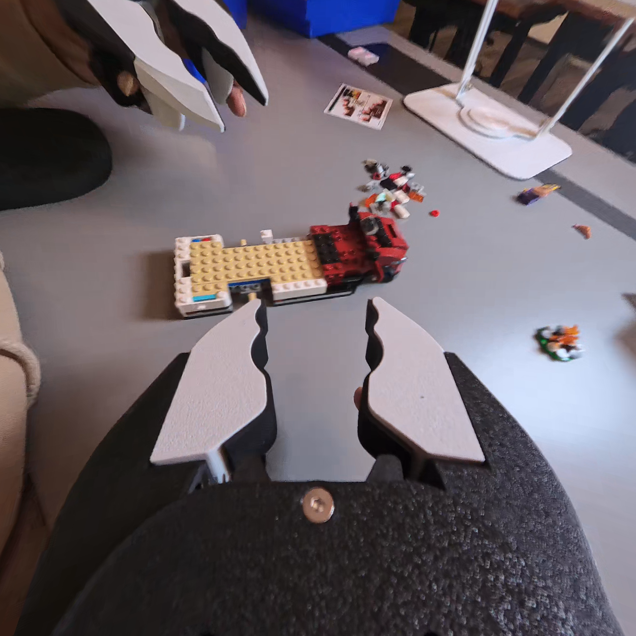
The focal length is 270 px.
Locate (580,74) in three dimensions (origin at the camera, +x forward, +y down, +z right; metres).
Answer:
(2.703, -2.464, 2.659)

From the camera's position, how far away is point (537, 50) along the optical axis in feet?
10.069

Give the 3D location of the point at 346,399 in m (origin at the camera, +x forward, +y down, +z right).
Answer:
(0.185, 0.057, 0.020)

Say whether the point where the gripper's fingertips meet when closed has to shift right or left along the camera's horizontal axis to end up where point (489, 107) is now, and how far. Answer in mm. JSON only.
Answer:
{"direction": "right", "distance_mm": 276}

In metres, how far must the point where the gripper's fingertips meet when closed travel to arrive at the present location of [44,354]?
0.185

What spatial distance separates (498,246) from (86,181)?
40.3 cm

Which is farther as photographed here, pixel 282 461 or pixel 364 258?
pixel 364 258

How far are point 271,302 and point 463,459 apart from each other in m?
0.176

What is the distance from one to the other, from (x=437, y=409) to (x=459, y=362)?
2.4 cm

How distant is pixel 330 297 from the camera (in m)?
0.223

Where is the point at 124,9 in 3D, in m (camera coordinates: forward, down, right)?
(0.161, -0.186, -0.117)

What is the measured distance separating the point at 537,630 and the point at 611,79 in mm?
2404

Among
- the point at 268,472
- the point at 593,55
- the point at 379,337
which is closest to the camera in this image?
the point at 379,337

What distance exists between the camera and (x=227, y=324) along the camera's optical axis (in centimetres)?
10.6

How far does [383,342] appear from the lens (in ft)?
0.317

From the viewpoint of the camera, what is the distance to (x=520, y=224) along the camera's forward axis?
11.91 inches

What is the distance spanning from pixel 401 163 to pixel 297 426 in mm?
330

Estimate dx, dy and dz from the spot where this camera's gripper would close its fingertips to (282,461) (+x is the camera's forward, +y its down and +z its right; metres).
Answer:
(0.018, 0.096, -0.021)

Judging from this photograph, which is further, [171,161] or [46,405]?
[171,161]

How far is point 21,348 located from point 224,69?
23.8cm

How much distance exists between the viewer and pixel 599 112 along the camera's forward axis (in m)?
2.376

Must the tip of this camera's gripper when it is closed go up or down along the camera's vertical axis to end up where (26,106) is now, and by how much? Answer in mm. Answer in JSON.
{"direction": "up", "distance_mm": 227}

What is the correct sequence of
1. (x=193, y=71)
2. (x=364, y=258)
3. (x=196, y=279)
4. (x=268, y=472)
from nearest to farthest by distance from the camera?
(x=268, y=472) < (x=196, y=279) < (x=364, y=258) < (x=193, y=71)

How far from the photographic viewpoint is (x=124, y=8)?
16.1 cm

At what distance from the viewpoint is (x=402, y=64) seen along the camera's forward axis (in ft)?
1.597

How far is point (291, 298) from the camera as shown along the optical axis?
0.211m

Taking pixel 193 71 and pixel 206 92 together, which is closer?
pixel 206 92
